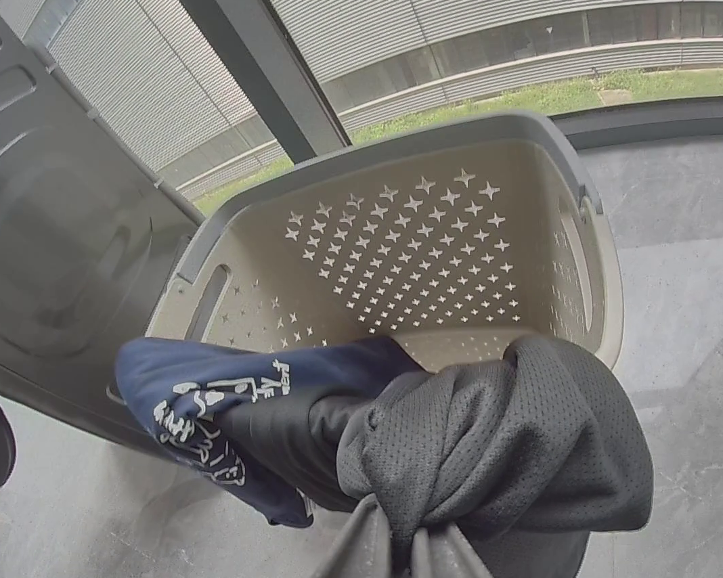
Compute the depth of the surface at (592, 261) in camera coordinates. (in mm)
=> 174 mm
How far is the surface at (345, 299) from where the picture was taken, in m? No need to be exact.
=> 0.53 m
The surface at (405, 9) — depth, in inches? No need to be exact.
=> 23 in
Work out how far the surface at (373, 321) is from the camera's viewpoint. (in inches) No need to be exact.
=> 22 in
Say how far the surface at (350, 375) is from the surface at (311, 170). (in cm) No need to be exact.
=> 23 cm
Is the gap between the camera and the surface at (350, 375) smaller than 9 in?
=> no
